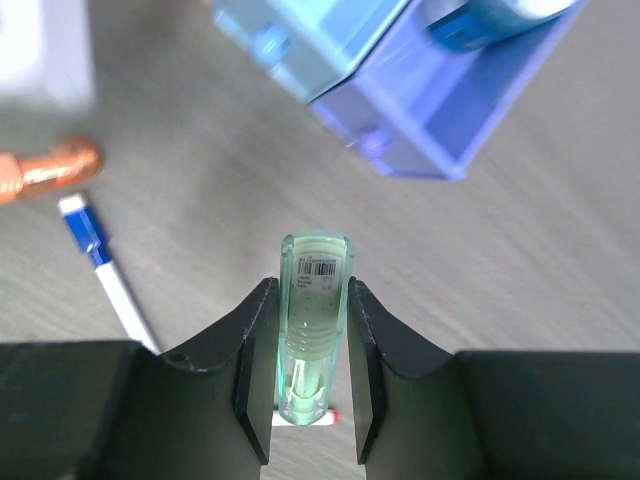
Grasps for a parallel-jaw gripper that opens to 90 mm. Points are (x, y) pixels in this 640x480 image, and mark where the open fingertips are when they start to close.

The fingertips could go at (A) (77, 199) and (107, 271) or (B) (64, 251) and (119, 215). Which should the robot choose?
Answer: B

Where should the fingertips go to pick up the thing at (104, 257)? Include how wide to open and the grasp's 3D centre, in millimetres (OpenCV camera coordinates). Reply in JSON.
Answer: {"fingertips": [[59, 245], [122, 221]], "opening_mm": 36, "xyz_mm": [-133, -4, 224]}

